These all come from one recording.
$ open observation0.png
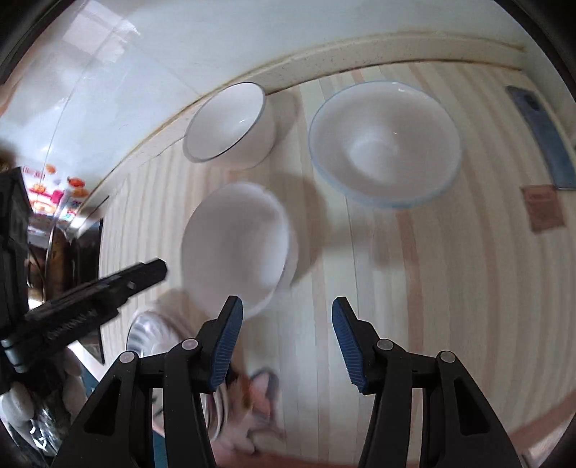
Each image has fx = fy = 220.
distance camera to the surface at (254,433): 7.2 in.
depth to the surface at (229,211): 8.4 in.
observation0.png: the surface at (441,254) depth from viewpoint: 5.7 in.
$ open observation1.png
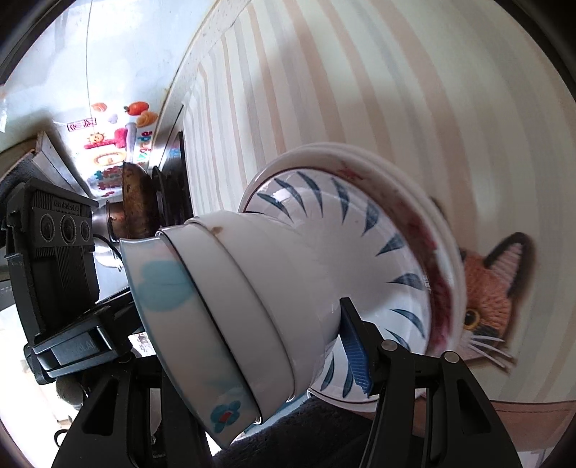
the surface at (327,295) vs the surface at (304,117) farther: The surface at (304,117).
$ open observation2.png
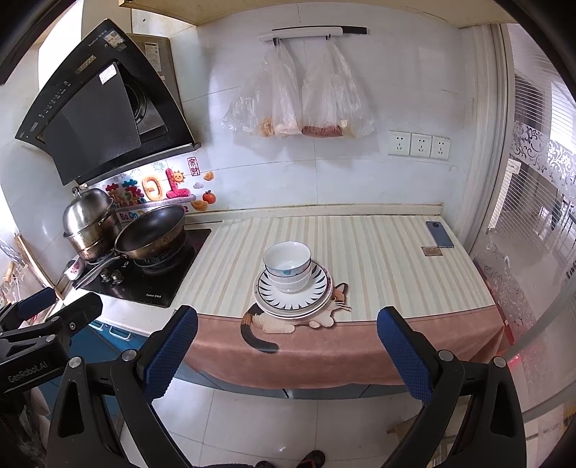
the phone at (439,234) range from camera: 26.4 in.
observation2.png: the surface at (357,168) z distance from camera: 27.9 in.
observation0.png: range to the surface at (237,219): 8.6 in.
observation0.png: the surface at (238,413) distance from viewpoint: 7.7 in.
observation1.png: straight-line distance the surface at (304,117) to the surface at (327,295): 5.1 in.
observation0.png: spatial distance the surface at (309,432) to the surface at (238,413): 3.3 in.
